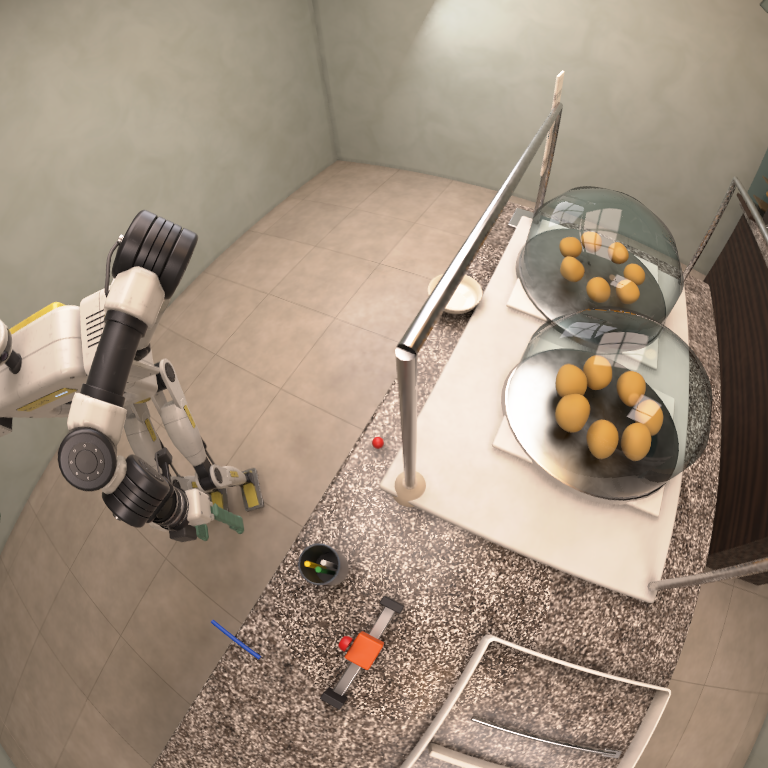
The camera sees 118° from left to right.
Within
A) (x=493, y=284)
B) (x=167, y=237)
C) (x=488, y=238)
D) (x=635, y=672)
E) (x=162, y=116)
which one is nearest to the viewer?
(x=167, y=237)

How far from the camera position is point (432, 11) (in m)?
1.897

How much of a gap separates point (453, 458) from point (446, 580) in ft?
0.996

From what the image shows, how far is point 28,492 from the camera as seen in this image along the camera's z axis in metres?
1.790

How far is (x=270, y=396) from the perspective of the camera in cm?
211.1

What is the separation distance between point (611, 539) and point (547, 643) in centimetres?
30.1

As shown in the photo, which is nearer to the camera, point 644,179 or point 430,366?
point 430,366

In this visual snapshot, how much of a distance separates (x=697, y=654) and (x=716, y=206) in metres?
3.240

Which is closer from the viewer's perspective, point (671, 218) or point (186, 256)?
point (186, 256)

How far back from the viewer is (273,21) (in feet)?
6.437

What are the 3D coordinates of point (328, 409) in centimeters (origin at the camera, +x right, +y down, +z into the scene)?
(-30.8, 14.1, 204.0)

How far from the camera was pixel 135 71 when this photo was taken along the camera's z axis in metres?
1.383

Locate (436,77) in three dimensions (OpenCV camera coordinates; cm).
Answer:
(45.6, -266.2, 243.5)

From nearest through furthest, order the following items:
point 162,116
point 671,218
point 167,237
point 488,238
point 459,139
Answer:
point 167,237
point 488,238
point 162,116
point 671,218
point 459,139

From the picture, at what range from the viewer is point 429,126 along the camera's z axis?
114.06 inches

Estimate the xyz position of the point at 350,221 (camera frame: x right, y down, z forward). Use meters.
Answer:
(-0.288, -1.396, 2.976)

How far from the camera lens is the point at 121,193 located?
181.8 centimetres

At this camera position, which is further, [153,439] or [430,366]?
[153,439]

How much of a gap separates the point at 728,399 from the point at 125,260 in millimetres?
2694

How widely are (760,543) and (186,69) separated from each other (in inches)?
168.89

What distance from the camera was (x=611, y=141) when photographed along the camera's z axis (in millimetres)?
2150

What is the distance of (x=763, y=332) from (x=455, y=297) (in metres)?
1.922

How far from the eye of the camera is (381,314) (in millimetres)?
2376
